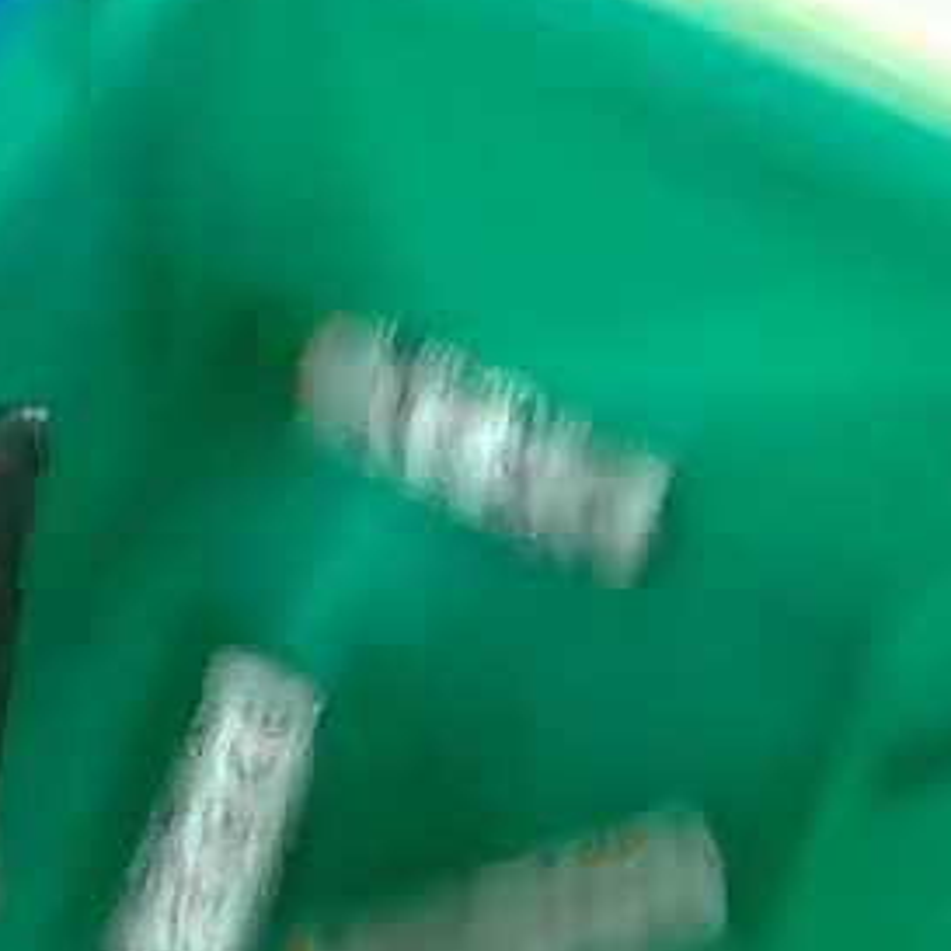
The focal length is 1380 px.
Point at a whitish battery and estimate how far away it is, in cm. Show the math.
Position in the image: (447, 426)
Opposite edges: (303, 355), (655, 531)
Size in pixels = sqrt((655 - 303)^2 + (531 - 355)^2) = 394 px
Real size ≈ 5.4 cm
Depth = focal length * real size / size in pixels = 1380 * 5.4 / 394 = 18.9 cm
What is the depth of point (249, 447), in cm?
19.5
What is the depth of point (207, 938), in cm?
16.6
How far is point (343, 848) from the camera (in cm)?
17.4
